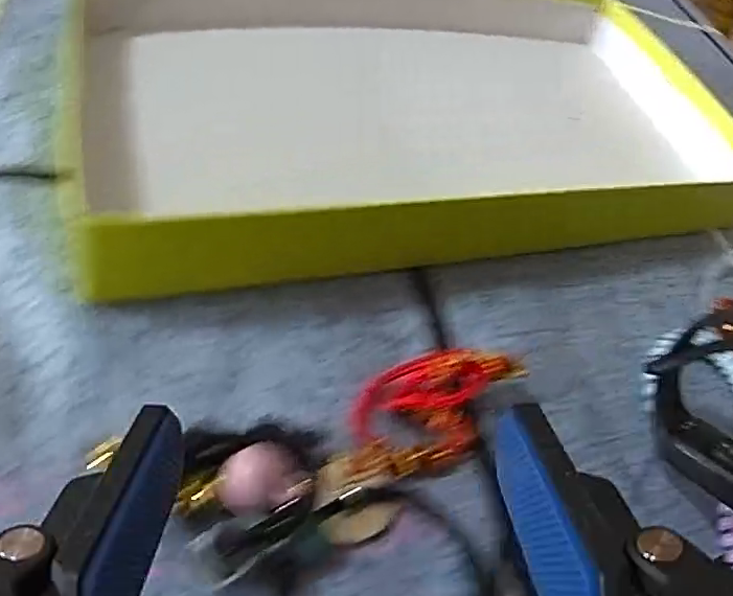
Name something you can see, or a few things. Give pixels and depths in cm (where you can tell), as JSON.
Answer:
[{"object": "pink bead", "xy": [251, 474], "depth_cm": 13.5}, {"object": "red cord bracelet", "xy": [430, 384]}]

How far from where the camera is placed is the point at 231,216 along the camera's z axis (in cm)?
15.2

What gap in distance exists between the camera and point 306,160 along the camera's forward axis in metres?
0.219

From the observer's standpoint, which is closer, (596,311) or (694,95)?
(596,311)

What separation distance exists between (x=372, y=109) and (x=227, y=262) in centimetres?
10.9

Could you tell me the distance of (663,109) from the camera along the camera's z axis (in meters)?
0.299

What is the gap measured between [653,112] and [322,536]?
0.277m

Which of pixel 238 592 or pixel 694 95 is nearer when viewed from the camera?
pixel 238 592

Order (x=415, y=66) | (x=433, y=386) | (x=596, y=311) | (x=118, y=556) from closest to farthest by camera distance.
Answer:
(x=118, y=556)
(x=433, y=386)
(x=596, y=311)
(x=415, y=66)

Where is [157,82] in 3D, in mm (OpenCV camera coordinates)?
(-80, -82, 227)

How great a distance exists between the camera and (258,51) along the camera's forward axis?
0.829 ft

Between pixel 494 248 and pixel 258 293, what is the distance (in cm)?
7.6

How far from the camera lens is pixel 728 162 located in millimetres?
265

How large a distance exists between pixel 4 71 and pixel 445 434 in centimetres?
21.0

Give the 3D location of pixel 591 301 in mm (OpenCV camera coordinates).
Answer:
(77, 2, 212)

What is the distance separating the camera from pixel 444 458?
0.164 meters

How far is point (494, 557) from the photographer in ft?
0.490

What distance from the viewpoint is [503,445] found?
116mm
